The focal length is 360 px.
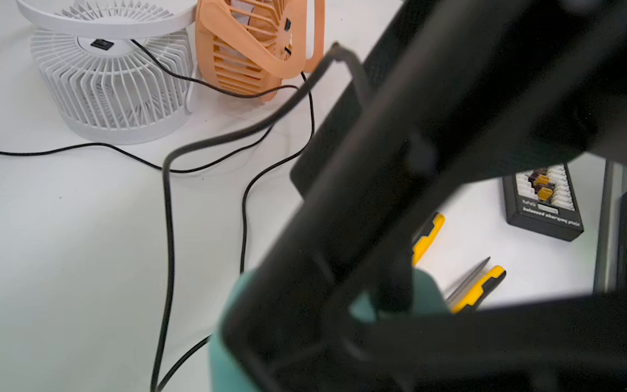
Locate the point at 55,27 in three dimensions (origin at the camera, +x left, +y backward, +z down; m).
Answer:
(0.188, -0.279, -0.116)

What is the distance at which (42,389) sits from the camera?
0.777ft

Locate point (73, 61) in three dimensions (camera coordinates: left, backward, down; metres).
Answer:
(0.197, -0.314, -0.105)

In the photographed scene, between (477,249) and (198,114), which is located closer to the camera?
(477,249)

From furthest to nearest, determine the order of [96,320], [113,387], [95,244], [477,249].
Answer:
[477,249] > [95,244] > [96,320] > [113,387]

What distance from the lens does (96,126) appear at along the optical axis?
34.1 centimetres

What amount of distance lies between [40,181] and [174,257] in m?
0.14

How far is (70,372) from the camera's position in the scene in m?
0.24

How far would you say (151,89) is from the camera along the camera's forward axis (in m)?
0.33

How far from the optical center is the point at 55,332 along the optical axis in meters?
0.26

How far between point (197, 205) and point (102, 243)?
7.5 cm

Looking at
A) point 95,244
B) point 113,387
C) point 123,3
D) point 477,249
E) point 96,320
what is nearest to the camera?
point 113,387

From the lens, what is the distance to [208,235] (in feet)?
1.01

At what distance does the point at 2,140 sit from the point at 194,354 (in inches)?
10.14

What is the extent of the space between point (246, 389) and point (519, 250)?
342 millimetres

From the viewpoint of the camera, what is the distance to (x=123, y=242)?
0.30 m

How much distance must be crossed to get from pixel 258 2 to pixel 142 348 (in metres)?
0.27

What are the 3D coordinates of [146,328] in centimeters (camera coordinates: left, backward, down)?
(11.5, -26.2, 8.6)

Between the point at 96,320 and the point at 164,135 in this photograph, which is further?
the point at 164,135

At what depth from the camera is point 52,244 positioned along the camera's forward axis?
29.1 cm

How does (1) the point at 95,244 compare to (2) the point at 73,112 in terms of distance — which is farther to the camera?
(2) the point at 73,112

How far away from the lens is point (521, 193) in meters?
0.35

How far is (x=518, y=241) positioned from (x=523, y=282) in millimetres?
42
